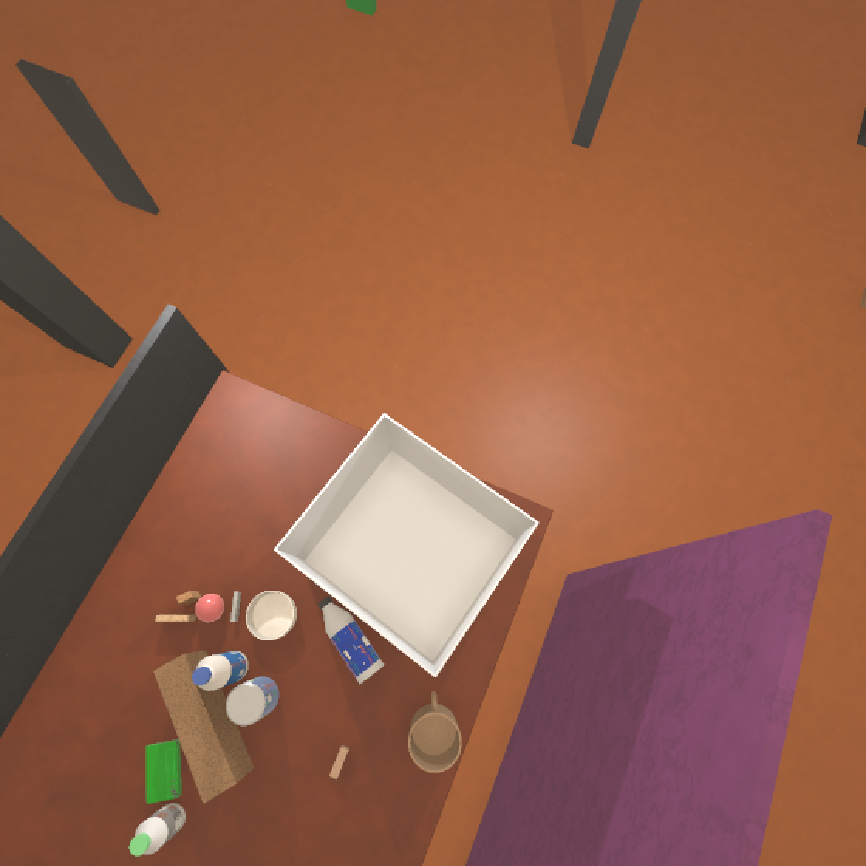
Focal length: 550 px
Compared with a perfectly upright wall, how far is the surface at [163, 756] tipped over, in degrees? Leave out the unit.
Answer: 90
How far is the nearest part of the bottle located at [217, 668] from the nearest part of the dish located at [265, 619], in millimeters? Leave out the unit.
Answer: 48
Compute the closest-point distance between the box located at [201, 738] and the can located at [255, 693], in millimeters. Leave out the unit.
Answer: 28
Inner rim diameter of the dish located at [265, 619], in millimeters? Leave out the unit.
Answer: 96
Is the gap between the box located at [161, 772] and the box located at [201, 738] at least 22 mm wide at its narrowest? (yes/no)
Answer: yes
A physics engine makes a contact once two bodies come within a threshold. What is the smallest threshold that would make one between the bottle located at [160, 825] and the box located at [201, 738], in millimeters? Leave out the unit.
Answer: 85
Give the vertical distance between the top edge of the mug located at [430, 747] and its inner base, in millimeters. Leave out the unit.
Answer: 108
